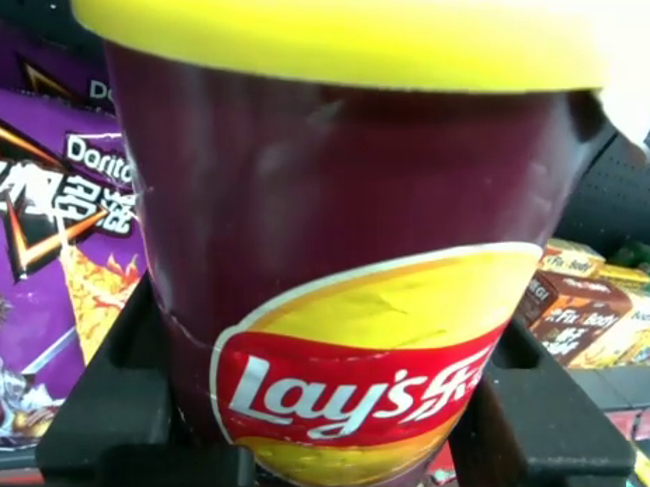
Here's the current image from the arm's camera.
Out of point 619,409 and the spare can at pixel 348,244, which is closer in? the spare can at pixel 348,244
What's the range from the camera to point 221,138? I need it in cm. 4.7 cm
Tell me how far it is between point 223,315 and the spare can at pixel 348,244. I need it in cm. 2.0 cm
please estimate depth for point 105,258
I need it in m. 0.271 m
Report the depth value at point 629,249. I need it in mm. 846 mm
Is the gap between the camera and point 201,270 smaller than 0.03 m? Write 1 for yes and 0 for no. 0
